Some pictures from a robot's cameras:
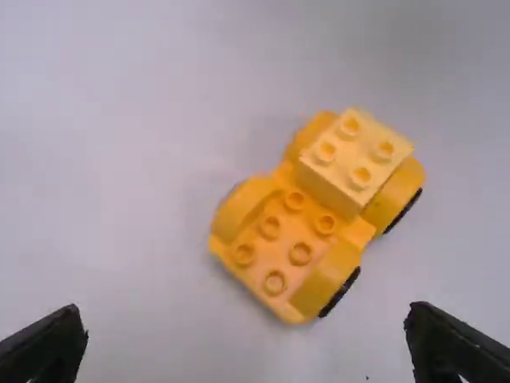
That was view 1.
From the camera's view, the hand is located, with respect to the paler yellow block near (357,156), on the left.
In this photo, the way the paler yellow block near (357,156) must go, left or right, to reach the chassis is left.
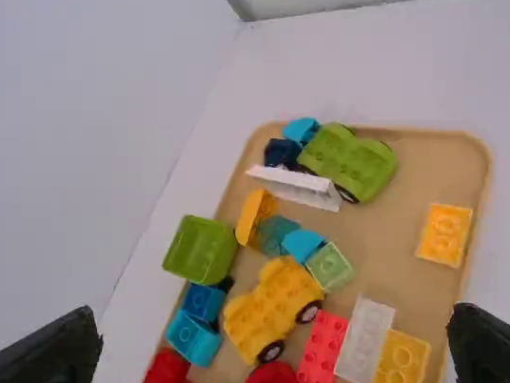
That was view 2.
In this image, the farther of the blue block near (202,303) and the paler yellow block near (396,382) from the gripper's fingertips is the blue block.
